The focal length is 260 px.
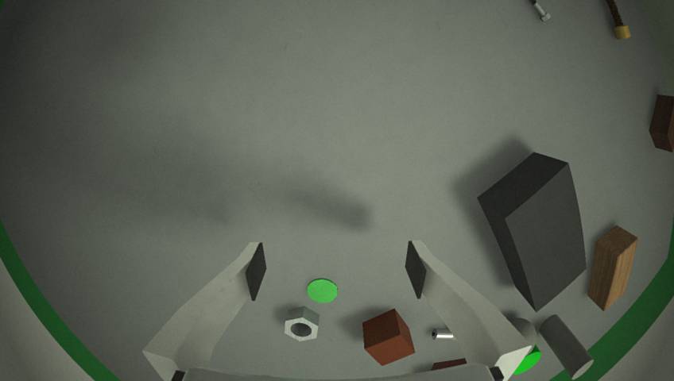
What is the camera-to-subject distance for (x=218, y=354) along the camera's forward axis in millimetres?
221

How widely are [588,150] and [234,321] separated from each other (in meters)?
0.344

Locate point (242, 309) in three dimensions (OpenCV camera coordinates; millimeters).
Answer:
(-80, 100, 197)

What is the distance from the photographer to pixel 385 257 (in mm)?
178

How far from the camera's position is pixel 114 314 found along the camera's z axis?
219mm

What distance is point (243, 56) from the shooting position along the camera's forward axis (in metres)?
0.140

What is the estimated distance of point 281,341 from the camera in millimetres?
208

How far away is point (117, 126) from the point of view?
0.501 feet

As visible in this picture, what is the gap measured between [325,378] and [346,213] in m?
0.189

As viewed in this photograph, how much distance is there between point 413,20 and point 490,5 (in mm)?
60

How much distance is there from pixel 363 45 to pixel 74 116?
259 millimetres

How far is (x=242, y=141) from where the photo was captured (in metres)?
0.156

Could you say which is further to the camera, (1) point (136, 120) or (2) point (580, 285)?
(2) point (580, 285)

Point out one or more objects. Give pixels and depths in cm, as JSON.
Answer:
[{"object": "nut", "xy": [299, 329], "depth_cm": 19.4}, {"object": "cylinder", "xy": [566, 346], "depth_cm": 16.0}, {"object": "cube", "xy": [387, 337], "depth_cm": 16.8}, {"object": "bolt", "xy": [540, 12], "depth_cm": 11.6}, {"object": "coin", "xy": [322, 290], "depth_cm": 18.5}, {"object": "block", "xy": [537, 227], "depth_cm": 12.9}]

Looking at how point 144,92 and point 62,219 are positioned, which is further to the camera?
point 62,219

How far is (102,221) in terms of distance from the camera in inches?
7.04

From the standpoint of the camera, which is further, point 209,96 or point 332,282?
point 332,282

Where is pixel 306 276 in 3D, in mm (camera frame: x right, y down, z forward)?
(-22, 63, 184)
